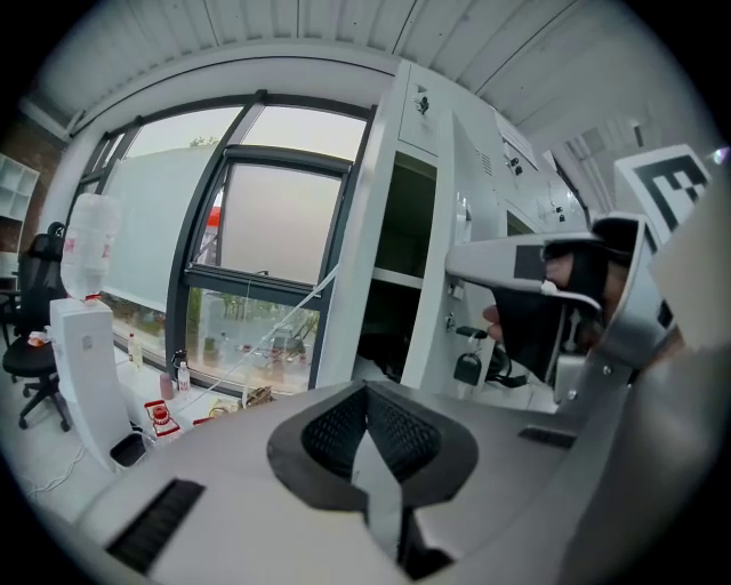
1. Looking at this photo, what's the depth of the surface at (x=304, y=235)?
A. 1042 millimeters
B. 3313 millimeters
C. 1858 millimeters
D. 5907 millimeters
A. 1042 millimeters
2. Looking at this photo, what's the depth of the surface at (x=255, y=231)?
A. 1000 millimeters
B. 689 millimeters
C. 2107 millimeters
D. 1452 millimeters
A. 1000 millimeters
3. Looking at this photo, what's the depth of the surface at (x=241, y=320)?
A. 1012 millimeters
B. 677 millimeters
A. 1012 millimeters
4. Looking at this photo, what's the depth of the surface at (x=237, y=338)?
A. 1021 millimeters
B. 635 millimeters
A. 1021 millimeters
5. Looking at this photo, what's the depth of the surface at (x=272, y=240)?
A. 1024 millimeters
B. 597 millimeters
A. 1024 millimeters
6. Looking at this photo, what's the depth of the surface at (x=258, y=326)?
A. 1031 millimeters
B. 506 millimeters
A. 1031 millimeters
